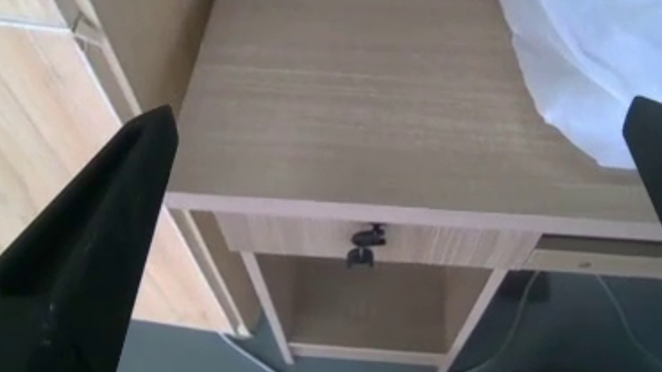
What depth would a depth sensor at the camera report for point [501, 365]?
Approximately 109.3 cm
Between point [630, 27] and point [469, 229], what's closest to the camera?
Point [630, 27]
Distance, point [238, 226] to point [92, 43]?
Approximately 20.1 cm
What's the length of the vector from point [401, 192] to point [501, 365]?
Approximately 74.8 cm
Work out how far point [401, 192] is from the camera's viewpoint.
Approximately 46.5 cm
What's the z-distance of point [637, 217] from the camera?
Approximately 45.5 cm
